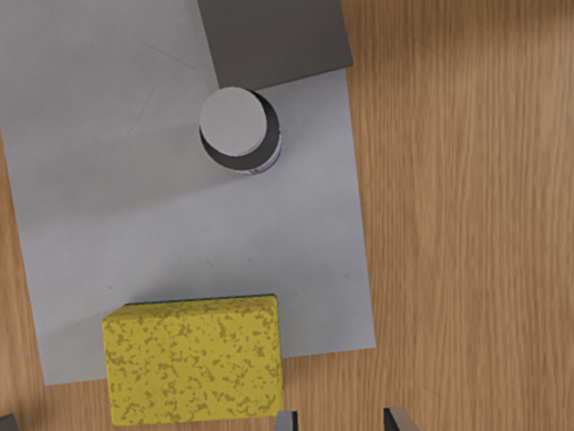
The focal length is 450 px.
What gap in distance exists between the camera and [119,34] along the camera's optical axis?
0.30 m

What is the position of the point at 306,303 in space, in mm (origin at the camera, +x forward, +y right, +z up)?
(305, 13, -61)

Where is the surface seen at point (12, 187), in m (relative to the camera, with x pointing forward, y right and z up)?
(0.302, -0.187, 0.019)

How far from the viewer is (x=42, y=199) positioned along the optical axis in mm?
302

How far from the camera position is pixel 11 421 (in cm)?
30.8

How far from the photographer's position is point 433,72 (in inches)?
11.75

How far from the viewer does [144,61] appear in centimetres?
29.7

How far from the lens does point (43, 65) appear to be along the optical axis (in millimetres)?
298

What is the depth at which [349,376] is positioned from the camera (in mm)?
309

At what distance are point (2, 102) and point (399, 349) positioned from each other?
31.7 centimetres

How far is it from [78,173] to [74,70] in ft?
0.22

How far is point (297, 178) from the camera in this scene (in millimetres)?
301
